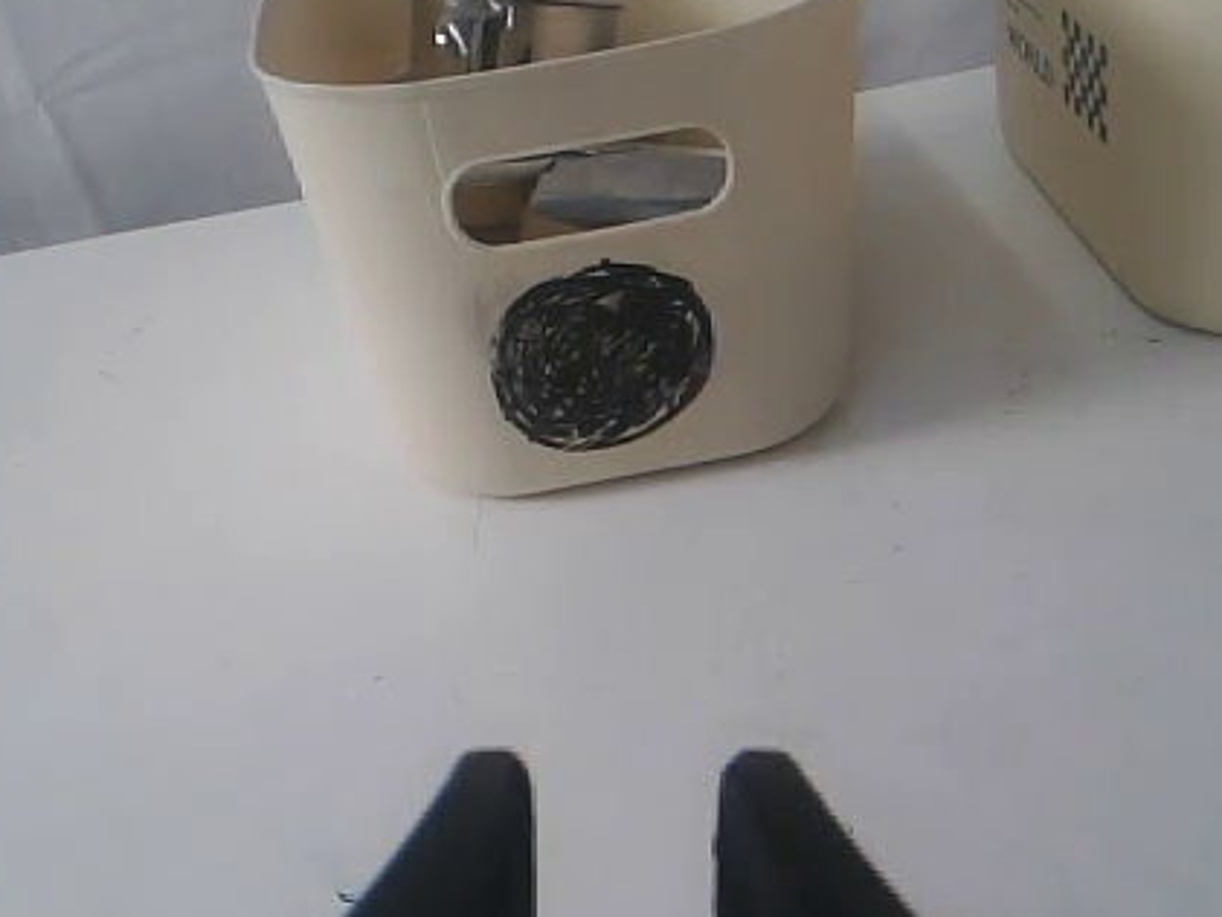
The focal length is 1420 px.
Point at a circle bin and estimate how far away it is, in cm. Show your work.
Position in the image: (381, 251)
Edges: (318, 223), (850, 115)
Size in the image = sqrt((850 - 318)**2 + (223 - 115)**2) = 543 px
Physical size ~ 15.5 cm
Depth = focal length * physical size / size in the image = 1420 * 15.5 / 543 = 40.5 cm
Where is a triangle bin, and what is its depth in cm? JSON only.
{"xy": [1188, 132], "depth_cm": 45.0}
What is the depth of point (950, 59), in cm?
77.2
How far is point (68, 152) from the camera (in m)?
0.742
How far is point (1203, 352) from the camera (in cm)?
48.8
